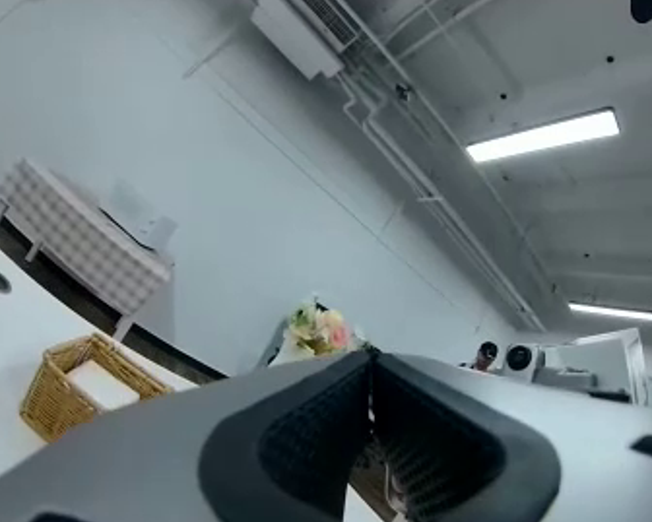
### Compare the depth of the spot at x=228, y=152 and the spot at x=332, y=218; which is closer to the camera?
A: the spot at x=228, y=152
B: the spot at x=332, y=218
A

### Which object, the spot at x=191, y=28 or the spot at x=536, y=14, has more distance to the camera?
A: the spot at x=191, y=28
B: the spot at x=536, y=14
A

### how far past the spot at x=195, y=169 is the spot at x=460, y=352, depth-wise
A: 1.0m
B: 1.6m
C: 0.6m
B

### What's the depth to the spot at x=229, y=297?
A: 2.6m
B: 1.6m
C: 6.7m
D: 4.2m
A

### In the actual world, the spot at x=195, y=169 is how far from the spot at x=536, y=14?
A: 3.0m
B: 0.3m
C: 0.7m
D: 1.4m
A

